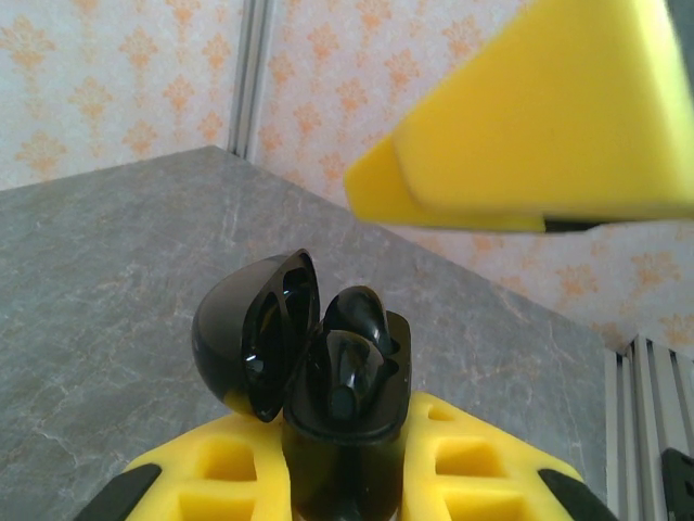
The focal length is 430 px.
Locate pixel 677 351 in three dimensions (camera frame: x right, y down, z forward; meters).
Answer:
(0.460, 0.123, 0.580)

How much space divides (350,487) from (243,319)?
0.098ft

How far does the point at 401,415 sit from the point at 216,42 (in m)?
0.75

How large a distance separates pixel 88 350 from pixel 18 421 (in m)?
0.07

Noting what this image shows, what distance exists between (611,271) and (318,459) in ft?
2.11

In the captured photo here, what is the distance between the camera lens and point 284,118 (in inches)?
30.19

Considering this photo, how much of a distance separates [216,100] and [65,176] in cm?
28.4

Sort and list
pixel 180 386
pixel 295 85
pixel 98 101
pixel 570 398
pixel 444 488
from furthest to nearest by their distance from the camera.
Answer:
pixel 295 85 > pixel 98 101 > pixel 570 398 > pixel 180 386 > pixel 444 488

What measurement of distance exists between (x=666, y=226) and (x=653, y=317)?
13.1 centimetres

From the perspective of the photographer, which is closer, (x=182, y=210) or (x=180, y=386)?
(x=180, y=386)

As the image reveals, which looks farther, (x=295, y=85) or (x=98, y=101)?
(x=295, y=85)

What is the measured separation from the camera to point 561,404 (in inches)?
17.30

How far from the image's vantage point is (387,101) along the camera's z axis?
2.164 feet

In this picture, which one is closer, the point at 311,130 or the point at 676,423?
the point at 676,423

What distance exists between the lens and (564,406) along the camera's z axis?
17.21 inches

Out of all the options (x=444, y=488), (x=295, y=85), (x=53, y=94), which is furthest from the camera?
(x=295, y=85)

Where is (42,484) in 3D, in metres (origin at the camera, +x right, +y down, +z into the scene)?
(-0.185, 0.138, 0.262)

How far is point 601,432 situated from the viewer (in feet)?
1.38

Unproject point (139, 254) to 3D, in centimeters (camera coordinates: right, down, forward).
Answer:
(-22.4, -0.8, 46.9)

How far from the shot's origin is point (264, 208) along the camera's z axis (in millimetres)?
629

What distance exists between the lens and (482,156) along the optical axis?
0.07 m

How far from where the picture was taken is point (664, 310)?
1.870 ft

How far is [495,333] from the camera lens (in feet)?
1.68
